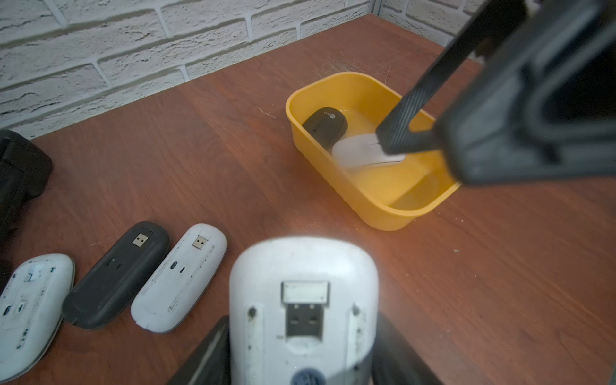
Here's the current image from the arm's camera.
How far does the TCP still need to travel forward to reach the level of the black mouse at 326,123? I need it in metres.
Roughly 0.294 metres ahead of the tips.

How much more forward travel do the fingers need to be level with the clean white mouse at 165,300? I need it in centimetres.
Around 8.6 centimetres forward.

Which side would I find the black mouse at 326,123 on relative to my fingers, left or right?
For the black mouse at 326,123, it's right.

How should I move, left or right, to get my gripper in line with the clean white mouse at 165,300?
left

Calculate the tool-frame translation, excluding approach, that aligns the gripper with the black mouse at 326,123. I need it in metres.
Aligning the claw with the black mouse at 326,123 in the tool frame takes 0.035 metres right and 0.030 metres up.

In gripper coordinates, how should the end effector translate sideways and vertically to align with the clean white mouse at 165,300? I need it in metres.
The gripper should go 0.138 metres left and 0.095 metres down.

